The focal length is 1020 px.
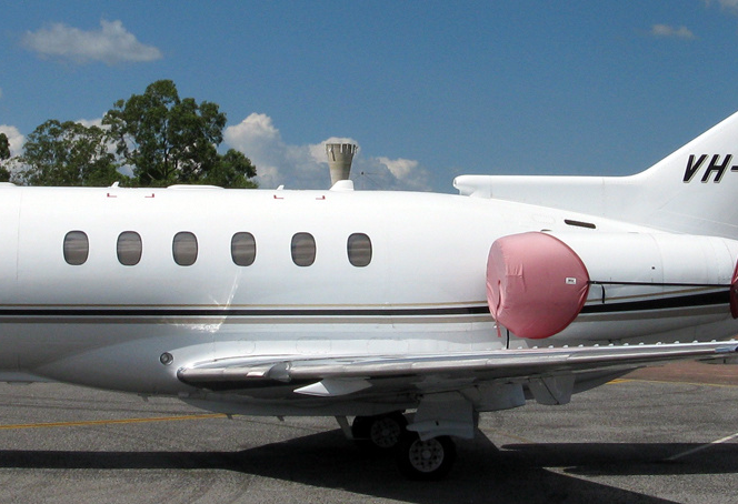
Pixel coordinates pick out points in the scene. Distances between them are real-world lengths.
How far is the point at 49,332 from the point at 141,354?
1074 millimetres

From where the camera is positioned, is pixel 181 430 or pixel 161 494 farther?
pixel 181 430

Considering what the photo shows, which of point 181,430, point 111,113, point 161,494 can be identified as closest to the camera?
point 161,494

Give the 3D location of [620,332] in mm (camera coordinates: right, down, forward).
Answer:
(2994, 962, 12263)

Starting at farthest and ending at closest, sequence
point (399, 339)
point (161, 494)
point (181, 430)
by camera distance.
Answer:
point (181, 430) > point (399, 339) > point (161, 494)

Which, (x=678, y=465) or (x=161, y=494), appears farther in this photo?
(x=678, y=465)

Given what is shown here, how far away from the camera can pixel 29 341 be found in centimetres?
1161

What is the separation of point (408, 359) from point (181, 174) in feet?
155

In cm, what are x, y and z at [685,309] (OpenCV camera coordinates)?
(377, 69, 1232)

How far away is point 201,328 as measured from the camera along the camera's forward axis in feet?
38.5

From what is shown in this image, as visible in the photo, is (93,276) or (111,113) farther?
(111,113)

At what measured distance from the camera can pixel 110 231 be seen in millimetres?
11791

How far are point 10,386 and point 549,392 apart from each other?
13593mm

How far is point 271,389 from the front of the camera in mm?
11186

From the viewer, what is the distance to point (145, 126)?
55242 millimetres

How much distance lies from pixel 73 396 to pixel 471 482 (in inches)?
404

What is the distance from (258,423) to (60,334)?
4.61 m

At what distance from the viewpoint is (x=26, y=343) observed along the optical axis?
11617 millimetres

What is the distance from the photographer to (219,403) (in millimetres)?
11697

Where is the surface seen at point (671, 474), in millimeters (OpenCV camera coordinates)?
(3449, 2543, 11752)

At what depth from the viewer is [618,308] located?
39.7 ft

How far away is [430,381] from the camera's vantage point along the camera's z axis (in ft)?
33.7

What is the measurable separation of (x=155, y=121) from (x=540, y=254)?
46353 mm
